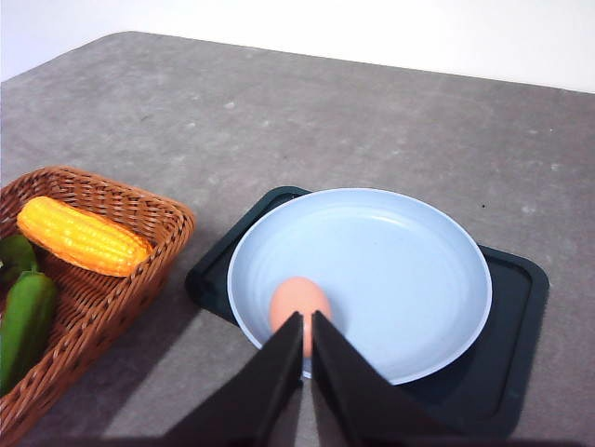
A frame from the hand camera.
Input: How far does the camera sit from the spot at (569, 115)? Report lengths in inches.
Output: About 20.8 inches.
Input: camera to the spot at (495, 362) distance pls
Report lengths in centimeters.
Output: Estimated at 28.9 centimeters.
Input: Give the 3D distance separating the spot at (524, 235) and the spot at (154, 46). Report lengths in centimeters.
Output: My estimate is 72.4 centimeters.
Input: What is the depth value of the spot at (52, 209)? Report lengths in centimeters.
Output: The depth is 35.6 centimeters.
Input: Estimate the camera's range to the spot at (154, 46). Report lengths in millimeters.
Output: 798 millimeters, roughly.
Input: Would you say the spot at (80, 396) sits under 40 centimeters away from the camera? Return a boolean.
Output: True
